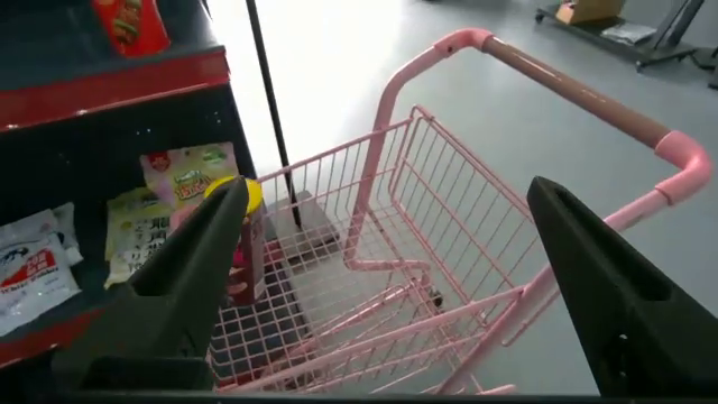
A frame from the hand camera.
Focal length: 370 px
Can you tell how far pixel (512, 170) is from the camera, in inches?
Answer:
71.8 inches
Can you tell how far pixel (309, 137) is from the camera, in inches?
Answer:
79.9 inches
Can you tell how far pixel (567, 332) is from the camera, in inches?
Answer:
45.8 inches
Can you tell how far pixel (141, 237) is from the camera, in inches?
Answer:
29.7 inches
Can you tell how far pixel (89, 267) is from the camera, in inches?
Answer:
29.0 inches
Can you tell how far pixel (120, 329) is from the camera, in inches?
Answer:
2.7 inches
